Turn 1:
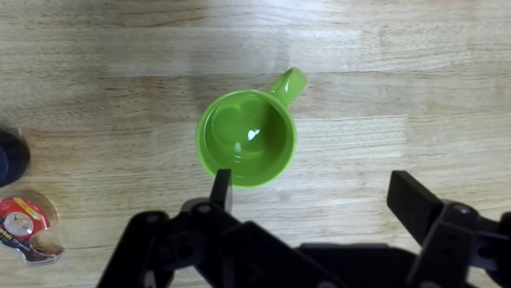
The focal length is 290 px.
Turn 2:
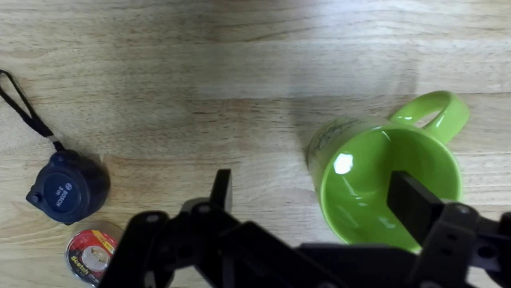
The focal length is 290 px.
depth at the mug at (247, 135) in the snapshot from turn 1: 333 millimetres.
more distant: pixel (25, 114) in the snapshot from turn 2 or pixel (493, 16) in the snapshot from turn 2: Pixel (25, 114) in the snapshot from turn 2.
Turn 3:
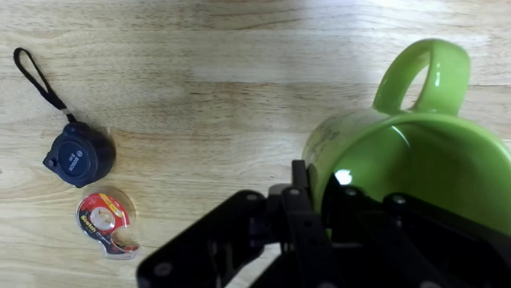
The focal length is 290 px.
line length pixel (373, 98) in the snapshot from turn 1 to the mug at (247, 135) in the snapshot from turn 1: 152 millimetres.
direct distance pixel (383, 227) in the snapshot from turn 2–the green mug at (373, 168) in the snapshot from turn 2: 66 millimetres.
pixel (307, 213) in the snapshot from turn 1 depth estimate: 365 millimetres.
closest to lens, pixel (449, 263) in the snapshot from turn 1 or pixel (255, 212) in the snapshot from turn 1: Pixel (449, 263) in the snapshot from turn 1.
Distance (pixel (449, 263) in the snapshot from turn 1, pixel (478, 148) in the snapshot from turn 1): 361 millimetres.
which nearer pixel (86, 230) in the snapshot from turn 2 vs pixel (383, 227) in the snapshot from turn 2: Pixel (383, 227) in the snapshot from turn 2.
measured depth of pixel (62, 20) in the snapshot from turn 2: 273 millimetres.
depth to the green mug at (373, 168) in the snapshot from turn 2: 265 millimetres.
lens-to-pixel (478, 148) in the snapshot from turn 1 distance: 363 millimetres.
